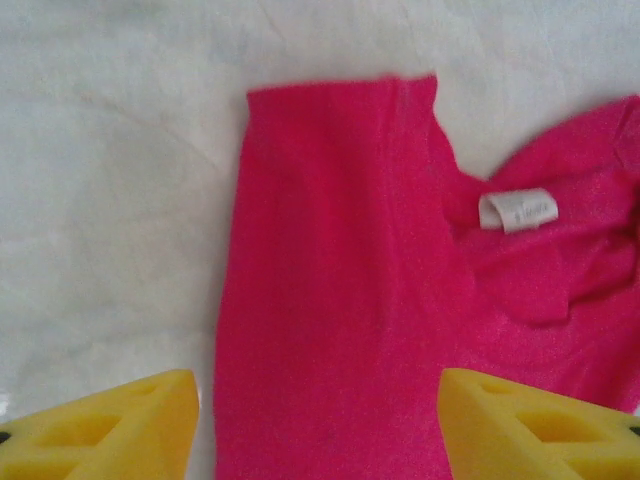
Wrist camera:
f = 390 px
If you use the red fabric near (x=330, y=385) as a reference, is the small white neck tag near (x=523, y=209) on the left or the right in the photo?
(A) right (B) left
A
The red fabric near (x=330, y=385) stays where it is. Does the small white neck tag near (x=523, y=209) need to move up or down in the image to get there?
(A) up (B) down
B
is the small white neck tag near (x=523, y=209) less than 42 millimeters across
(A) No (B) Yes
B
